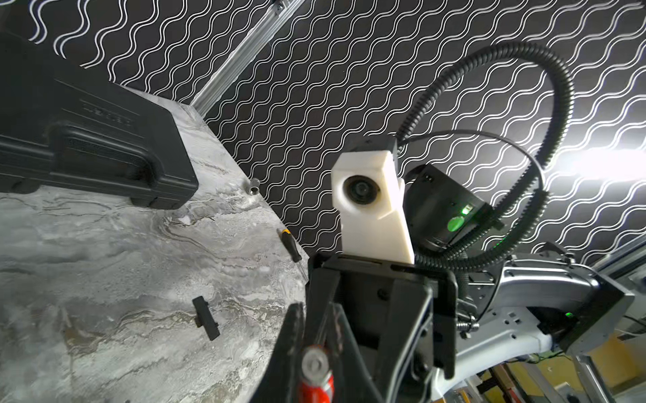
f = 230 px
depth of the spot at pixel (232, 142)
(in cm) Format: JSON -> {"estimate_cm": 74.9}
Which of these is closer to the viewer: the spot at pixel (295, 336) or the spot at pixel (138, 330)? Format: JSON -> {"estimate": "spot at pixel (295, 336)"}
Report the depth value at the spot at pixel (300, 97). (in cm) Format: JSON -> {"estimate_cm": 68.0}
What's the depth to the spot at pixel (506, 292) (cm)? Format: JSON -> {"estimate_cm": 23.9}
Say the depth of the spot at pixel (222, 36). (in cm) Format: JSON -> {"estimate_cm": 60.0}
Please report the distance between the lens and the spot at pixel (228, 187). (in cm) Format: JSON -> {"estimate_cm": 56.1}
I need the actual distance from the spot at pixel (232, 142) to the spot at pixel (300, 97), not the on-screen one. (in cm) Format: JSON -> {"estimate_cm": 26.6}
